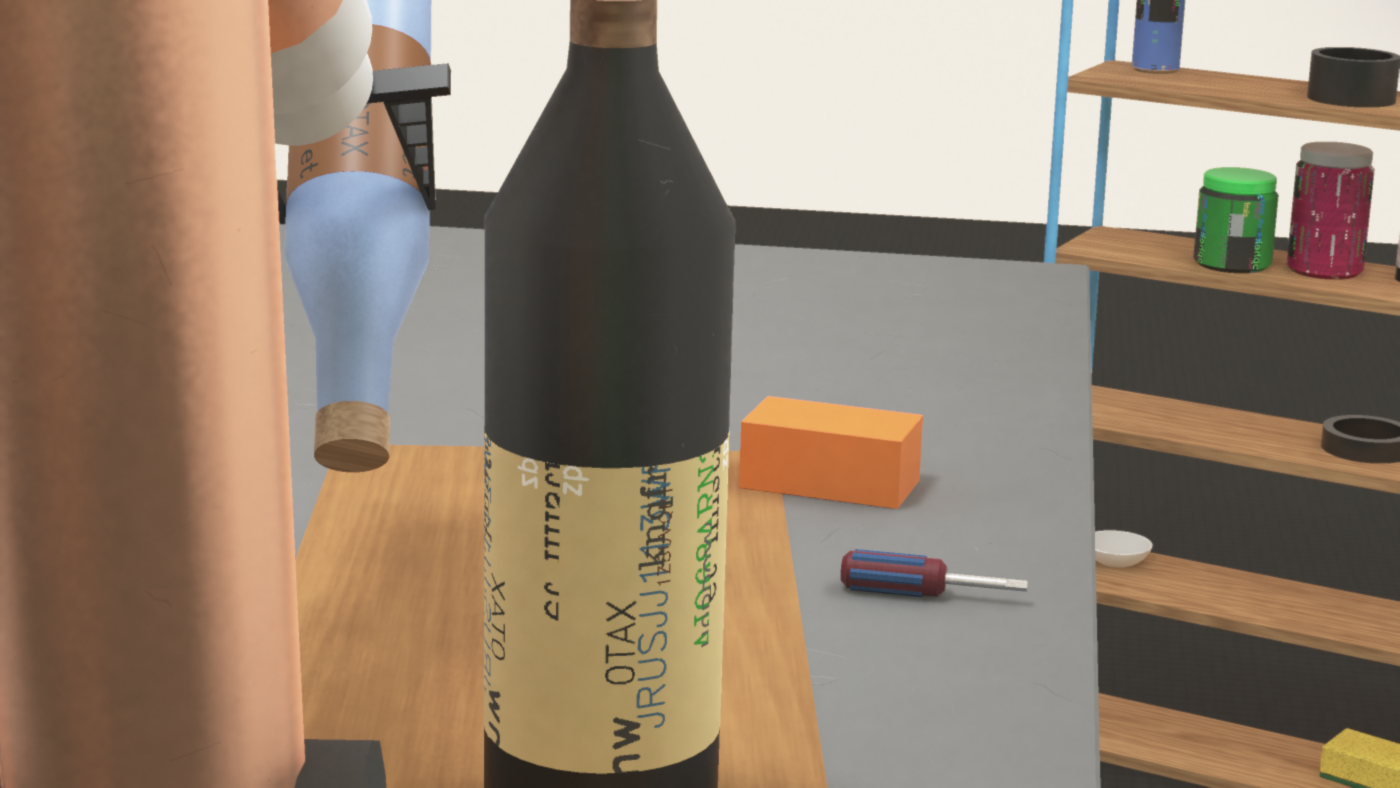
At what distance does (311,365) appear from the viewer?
151.6cm

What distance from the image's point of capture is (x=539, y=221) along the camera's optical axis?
0.86m

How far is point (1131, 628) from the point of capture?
10.899 ft

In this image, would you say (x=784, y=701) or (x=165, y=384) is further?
(x=784, y=701)

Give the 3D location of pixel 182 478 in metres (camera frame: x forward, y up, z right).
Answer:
(0.572, -0.019, -0.117)

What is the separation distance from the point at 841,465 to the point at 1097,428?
1575 mm

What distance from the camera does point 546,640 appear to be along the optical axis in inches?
35.26

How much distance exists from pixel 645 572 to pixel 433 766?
0.17 m

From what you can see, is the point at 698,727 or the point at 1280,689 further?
the point at 1280,689

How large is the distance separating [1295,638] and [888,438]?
1.61m

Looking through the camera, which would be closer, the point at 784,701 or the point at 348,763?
the point at 348,763

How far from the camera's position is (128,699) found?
592mm

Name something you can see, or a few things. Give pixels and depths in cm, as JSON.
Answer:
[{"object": "block", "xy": [831, 452], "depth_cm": 130.1}, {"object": "bottle", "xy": [606, 431], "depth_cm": 86.8}]

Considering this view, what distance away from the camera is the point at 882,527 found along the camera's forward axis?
1.27m

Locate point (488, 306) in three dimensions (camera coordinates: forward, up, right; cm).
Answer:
(88.6, 3.1, -7.4)

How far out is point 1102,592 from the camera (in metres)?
2.88

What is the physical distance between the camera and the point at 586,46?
0.86 meters

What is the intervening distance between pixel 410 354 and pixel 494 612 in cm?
64.7
